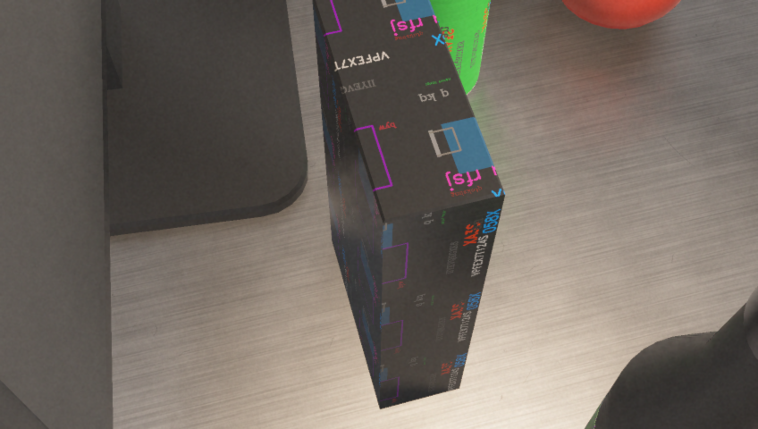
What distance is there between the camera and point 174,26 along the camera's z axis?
52.8 cm

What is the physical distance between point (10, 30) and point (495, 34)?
0.318 meters

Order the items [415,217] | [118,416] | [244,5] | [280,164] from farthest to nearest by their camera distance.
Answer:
[244,5]
[280,164]
[118,416]
[415,217]

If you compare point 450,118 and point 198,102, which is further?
point 198,102

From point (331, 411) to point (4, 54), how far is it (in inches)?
9.03

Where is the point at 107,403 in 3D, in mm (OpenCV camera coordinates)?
(-94, 66, 337)

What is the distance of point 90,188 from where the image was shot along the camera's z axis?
352 mm

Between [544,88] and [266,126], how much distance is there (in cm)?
15.0

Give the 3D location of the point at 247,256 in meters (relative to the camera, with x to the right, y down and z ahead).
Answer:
(-0.064, 0.021, 0.471)

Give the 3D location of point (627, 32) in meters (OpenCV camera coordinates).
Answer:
(0.138, -0.101, 0.540)

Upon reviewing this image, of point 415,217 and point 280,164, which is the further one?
point 280,164

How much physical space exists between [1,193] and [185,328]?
215mm

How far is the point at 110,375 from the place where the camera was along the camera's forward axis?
1.138 feet

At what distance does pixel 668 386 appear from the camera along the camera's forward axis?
0.267 m

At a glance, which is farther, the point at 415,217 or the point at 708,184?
the point at 708,184

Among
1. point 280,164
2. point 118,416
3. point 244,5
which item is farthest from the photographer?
point 244,5

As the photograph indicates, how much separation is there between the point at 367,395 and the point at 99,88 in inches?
6.95

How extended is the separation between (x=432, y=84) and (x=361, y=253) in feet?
0.259

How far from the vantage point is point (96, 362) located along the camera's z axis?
326 millimetres

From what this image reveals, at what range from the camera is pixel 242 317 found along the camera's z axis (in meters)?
0.456

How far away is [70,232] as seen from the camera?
1.026ft

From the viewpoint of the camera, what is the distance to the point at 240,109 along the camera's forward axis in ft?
1.645

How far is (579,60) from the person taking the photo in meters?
0.531
